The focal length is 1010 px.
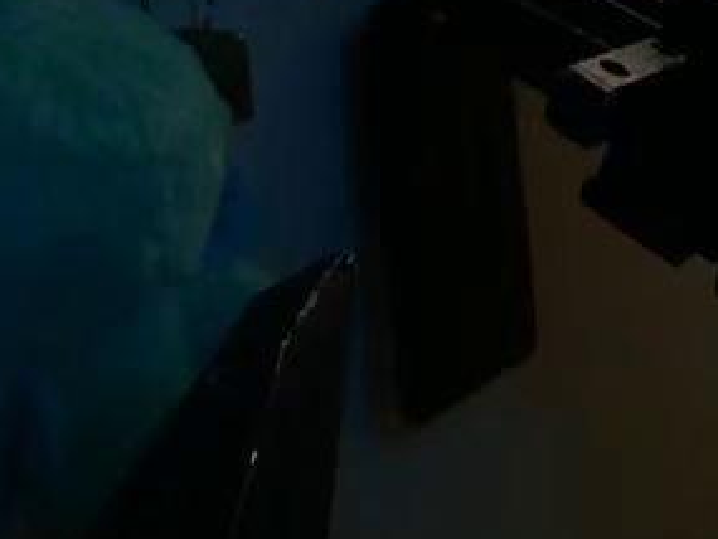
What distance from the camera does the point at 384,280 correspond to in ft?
0.838

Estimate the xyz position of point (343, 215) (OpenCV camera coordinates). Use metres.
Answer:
(-0.003, -0.013, 0.240)

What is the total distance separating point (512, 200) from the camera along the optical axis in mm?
273

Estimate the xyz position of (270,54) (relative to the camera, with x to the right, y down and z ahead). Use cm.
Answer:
(-1.8, -4.5, 21.2)

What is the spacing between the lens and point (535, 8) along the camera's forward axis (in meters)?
0.228

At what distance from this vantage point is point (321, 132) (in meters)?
0.229

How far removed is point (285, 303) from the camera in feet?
0.316

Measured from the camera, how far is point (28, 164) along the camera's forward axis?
0.133m

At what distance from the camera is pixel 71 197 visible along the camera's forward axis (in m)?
0.134

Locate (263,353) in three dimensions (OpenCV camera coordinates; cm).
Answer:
(-0.8, 0.7, 8.8)

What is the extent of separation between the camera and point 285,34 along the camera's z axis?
0.213 meters

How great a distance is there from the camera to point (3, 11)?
14.2 centimetres
